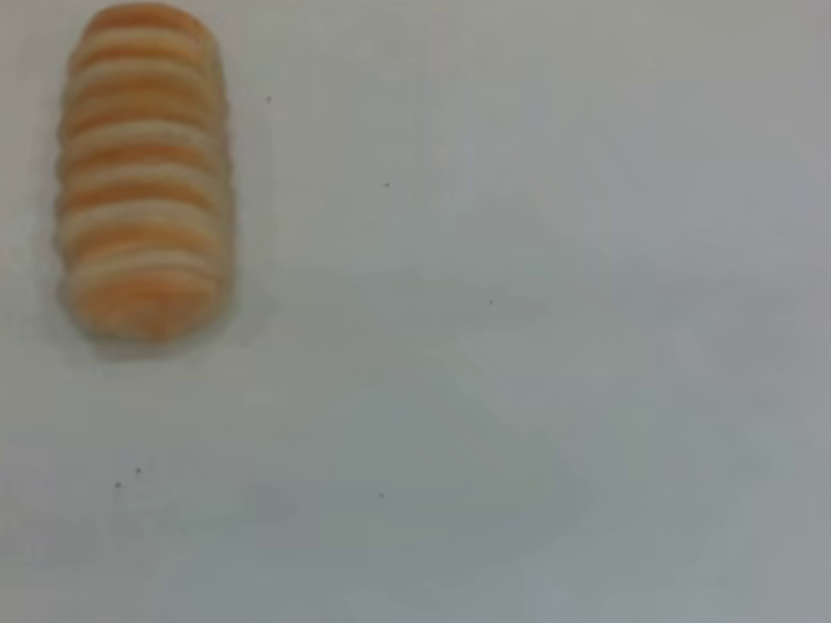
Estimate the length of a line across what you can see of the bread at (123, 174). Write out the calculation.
Real span ≈ 6.4 cm
Opposite edges: (57, 174), (231, 174)
Span in pixels = 231 - 57 = 174 px
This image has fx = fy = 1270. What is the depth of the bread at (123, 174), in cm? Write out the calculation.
Distance from the camera = focal length * real span / span in pixels = 1270 * 6.4 / 174 = 46.7 cm
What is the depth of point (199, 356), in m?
0.48
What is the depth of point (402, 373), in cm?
48.5
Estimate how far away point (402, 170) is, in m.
0.53
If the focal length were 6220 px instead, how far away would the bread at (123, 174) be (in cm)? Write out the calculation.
Distance from the camera = focal length * real span / span in pixels = 6220 * 6.4 / 174 = 228.8 cm
